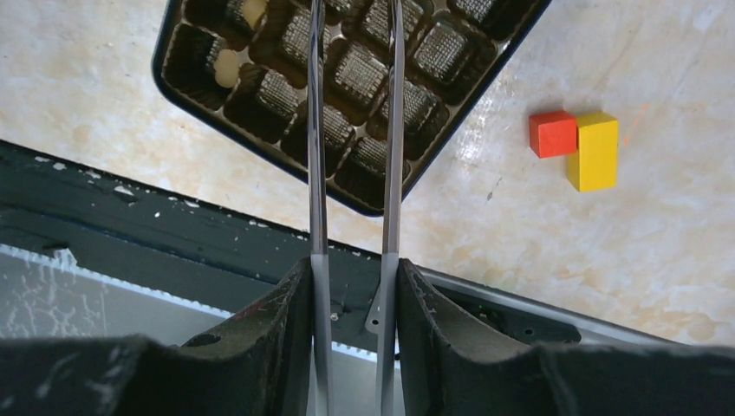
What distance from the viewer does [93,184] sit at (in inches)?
13.60

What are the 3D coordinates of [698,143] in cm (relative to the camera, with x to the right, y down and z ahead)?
(24.2, -4.9, 27.2)

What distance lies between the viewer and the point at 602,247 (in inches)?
12.56

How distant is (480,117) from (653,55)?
0.12m

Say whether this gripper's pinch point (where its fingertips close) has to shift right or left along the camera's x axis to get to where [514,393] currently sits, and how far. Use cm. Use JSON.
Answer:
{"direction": "right", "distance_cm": 1.8}

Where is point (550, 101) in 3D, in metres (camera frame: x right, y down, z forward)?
(0.133, -0.079, 0.270)

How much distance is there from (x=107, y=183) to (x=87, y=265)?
0.347 ft

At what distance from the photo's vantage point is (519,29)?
0.20 metres

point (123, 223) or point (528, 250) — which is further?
point (123, 223)

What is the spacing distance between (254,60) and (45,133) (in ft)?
0.77

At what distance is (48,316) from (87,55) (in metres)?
0.32

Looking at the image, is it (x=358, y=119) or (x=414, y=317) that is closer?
(x=414, y=317)

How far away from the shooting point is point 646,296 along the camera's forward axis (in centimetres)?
33.7

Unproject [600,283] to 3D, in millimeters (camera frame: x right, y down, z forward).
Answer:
(210, 66, 336)

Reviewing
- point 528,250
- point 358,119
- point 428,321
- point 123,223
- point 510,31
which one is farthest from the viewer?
point 123,223

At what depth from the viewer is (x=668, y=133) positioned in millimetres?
271

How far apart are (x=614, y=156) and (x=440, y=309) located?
0.23m

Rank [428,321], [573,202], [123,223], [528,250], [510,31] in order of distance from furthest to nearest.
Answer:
[123,223] > [528,250] > [573,202] > [510,31] > [428,321]

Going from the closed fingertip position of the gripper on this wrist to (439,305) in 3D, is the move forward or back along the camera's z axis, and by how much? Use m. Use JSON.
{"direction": "back", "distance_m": 0.056}

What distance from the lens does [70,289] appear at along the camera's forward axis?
0.41 meters

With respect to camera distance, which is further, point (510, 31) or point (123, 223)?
point (123, 223)

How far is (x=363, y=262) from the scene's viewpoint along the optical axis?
0.35m

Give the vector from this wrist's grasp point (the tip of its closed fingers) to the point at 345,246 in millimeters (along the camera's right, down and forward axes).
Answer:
(-17, 13, 199)

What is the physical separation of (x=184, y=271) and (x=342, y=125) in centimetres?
22.8

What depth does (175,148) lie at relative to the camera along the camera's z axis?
0.32 metres

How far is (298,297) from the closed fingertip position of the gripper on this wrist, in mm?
50

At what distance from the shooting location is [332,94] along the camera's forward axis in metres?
0.28
